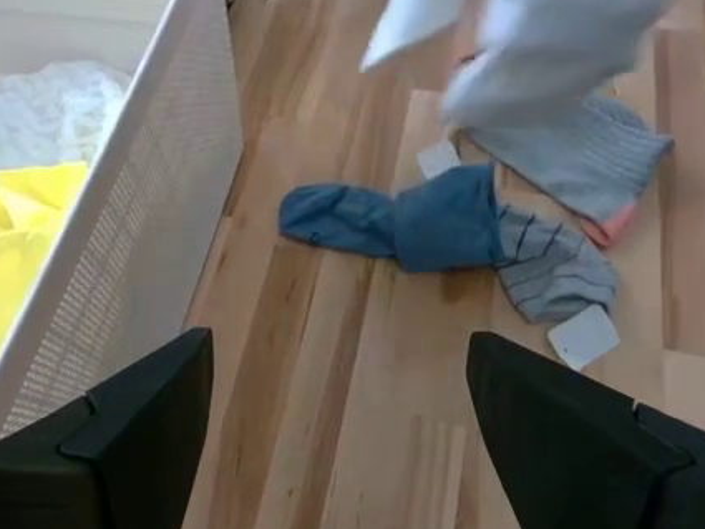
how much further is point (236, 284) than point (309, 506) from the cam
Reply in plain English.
Relative to the camera, point (236, 284) is deeper than point (309, 506) by 7.4 cm.
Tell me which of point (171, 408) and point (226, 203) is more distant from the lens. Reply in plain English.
Comparing point (171, 408) with point (226, 203), the object at greater depth is point (226, 203).
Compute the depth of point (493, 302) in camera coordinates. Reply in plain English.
The distance between the lens and point (493, 302) is 43.8 cm.
